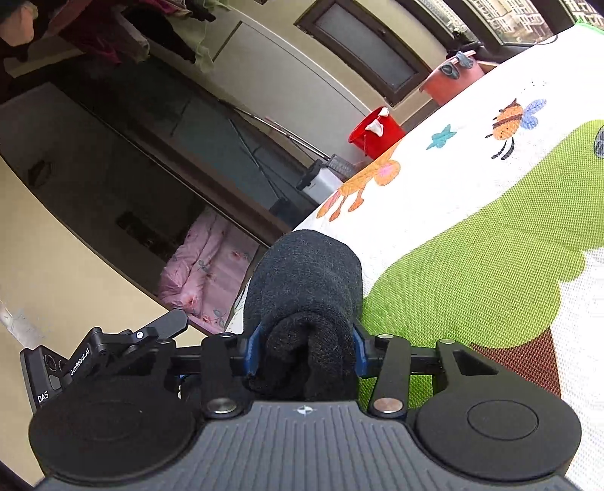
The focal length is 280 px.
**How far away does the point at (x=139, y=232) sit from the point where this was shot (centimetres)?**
I'd estimate 236.1 cm.

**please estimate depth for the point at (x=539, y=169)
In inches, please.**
It's 5.2 in away.

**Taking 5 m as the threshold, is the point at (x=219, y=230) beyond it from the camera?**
No.

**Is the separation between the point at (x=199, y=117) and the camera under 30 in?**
No.

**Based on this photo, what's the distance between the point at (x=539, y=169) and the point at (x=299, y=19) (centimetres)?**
I get 212.8 cm.

